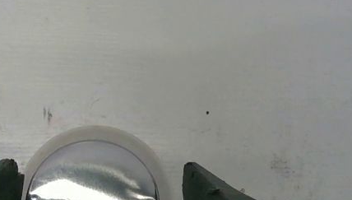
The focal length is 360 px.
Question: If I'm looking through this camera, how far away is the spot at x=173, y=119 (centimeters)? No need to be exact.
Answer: roughly 28 centimeters

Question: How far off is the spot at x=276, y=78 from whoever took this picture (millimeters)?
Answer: roughly 299 millimeters

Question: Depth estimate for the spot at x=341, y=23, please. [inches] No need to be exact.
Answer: roughly 13 inches

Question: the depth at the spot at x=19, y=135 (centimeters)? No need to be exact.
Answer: roughly 25 centimeters

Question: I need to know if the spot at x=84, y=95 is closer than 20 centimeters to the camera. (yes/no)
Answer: no

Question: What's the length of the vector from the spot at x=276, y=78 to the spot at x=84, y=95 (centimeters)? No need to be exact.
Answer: roughly 15 centimeters

